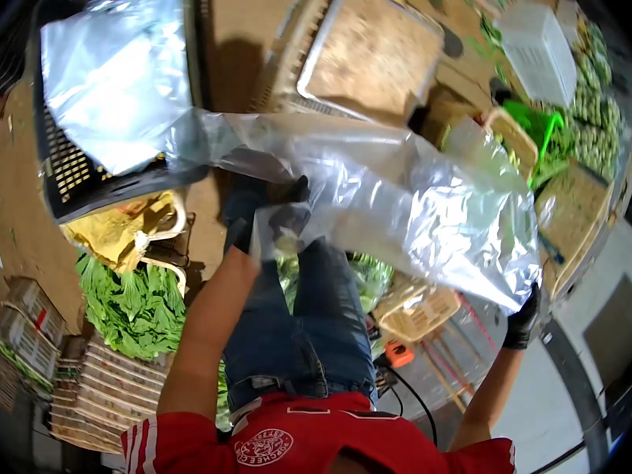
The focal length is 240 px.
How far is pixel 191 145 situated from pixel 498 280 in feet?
1.832

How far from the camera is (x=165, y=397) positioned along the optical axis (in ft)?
0.645

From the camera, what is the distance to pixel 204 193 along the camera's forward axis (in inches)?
39.69

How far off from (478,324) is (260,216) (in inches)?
90.55

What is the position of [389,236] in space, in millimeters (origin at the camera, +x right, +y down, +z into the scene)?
(116, -1, 373)

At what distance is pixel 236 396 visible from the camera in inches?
14.08

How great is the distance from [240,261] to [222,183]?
833 millimetres

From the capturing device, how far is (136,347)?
76.8cm

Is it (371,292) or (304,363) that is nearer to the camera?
(304,363)

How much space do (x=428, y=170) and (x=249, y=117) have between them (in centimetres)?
28.1

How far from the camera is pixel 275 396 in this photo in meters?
0.332

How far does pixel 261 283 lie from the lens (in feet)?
1.848

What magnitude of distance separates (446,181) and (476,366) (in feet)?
7.698

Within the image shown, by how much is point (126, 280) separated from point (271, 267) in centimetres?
54.6

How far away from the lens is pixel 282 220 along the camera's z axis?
348mm

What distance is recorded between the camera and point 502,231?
31.1cm

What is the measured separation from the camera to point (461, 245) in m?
0.334

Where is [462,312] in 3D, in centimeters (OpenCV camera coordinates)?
(139.9, 70.8, 192.2)

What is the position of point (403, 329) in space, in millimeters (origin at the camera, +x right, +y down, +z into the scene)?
(650, 683, 1630)
